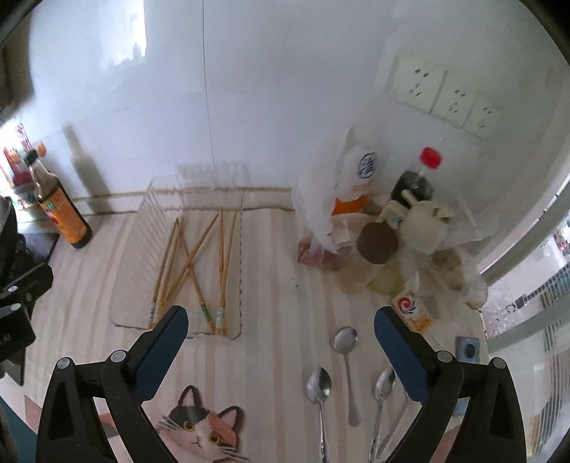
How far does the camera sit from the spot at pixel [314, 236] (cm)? 35.7
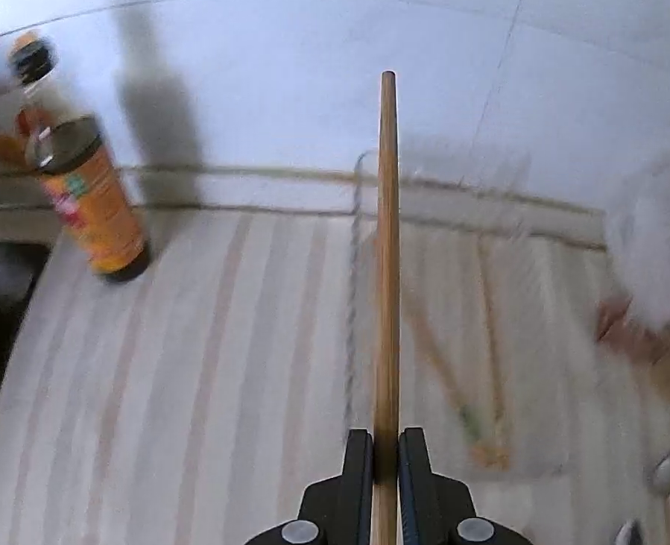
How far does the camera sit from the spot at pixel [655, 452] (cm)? 31.8
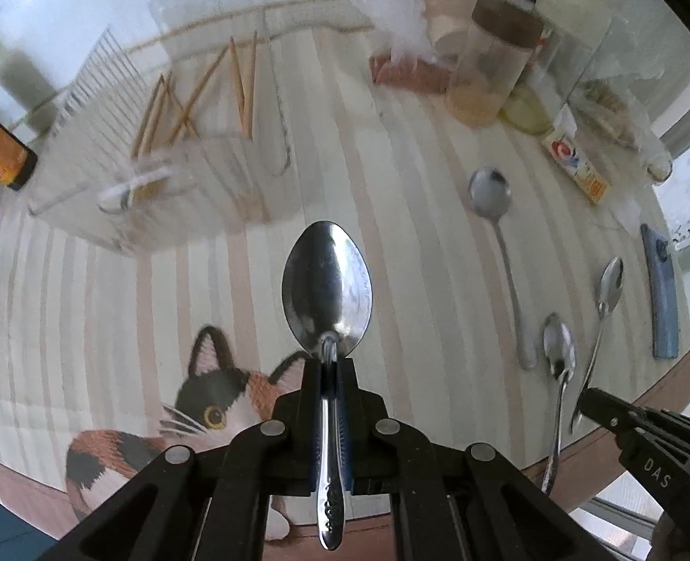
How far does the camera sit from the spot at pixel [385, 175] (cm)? 22.2
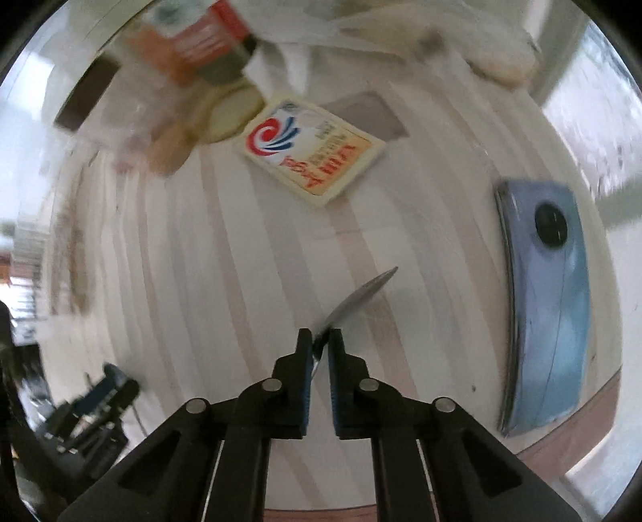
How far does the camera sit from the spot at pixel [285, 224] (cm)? 14.9
